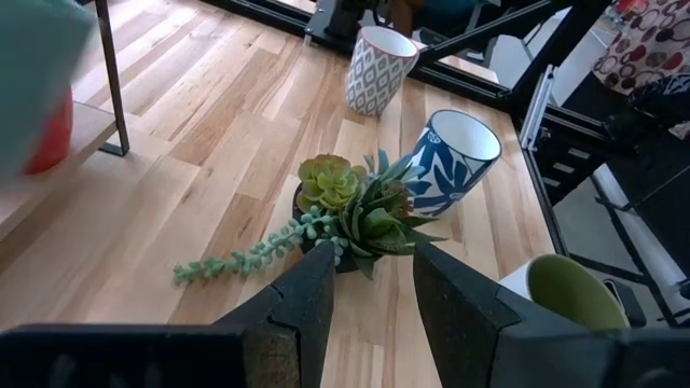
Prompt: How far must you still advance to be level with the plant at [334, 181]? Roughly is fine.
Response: Still 20 cm.

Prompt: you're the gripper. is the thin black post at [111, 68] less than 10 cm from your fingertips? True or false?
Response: false

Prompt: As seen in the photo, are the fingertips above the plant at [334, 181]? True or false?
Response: False.

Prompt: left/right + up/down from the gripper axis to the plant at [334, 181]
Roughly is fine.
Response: Aligning the claw with the plant at [334, 181] in the gripper's own frame takes 2 cm left and 4 cm down.

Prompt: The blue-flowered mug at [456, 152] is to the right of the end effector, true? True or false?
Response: true

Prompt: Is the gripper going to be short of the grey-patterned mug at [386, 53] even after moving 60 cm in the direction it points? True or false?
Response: false

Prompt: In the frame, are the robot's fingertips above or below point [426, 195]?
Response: The robot's fingertips appear below point [426, 195] in the frame.

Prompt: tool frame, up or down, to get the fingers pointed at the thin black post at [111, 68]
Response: For pointing at the thin black post at [111, 68], the required vertical shift in the gripper frame is up.

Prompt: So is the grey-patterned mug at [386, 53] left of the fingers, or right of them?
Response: The grey-patterned mug at [386, 53]? right.

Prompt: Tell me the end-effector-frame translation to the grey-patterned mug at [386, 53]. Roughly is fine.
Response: It's 4 cm right, 8 cm up and 39 cm forward in the gripper's frame.

